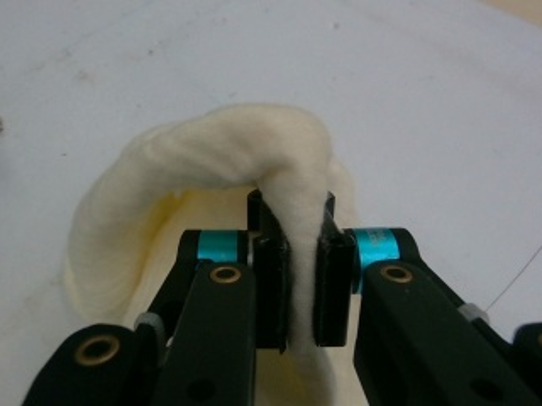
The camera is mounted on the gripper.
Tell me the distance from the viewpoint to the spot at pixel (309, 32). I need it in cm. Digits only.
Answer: 28.0
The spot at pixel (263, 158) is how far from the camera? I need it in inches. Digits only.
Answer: 3.8
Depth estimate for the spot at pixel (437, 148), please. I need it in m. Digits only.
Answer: 0.218
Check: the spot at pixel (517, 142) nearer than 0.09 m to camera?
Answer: no
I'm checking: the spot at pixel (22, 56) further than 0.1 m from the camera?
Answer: yes
